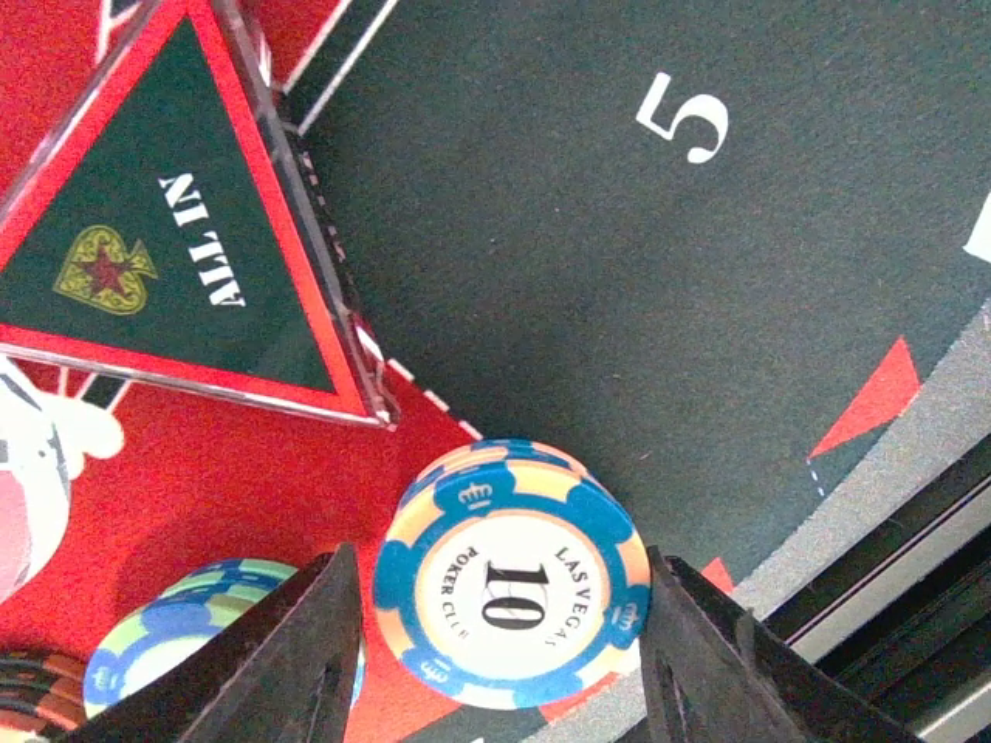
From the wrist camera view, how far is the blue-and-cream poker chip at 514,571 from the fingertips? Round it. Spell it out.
One centimetre
